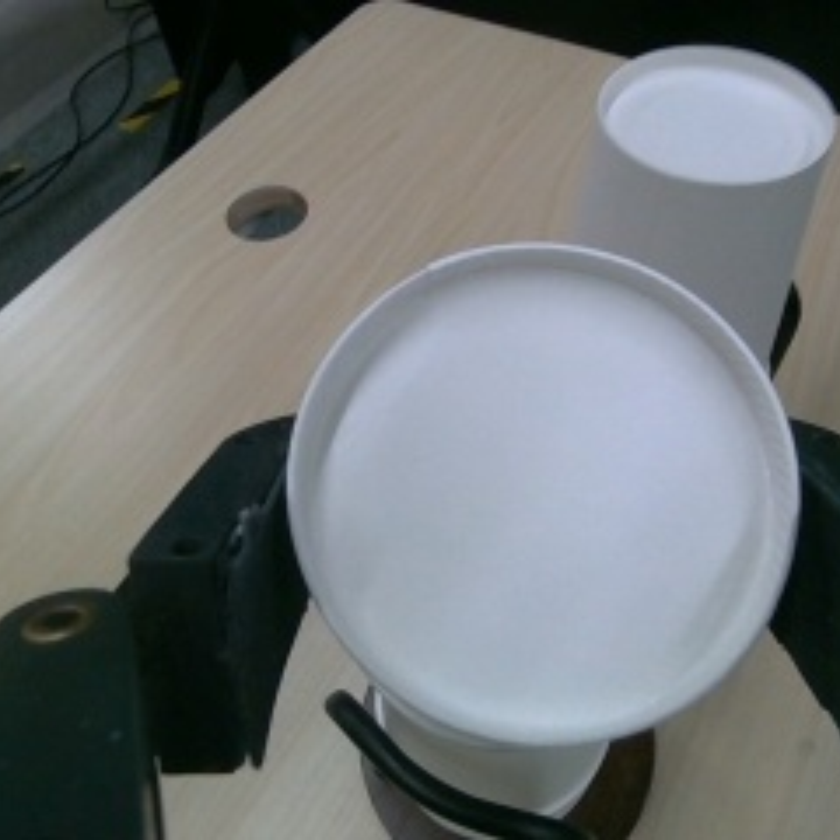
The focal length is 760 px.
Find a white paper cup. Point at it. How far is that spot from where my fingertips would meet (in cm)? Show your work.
Where the fingertips would meet: at (524, 463), depth ≈ 11.2 cm
White paper cup: at (715, 124), depth ≈ 17.4 cm
Forward = object depth − fingertip depth = 17.4 − 11.2 = 6.2 cm
Right of the fingertips ≈ 5.0 cm
Down from the fingertips ≈ -7.5 cm
Straight-line distance = √(forward² + right² + down²) = √(6.2² + 5.0² + (-7.5)²) = 10.9 cm
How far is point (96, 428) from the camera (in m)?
0.371
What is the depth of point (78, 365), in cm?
39.4
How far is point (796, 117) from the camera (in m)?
0.174
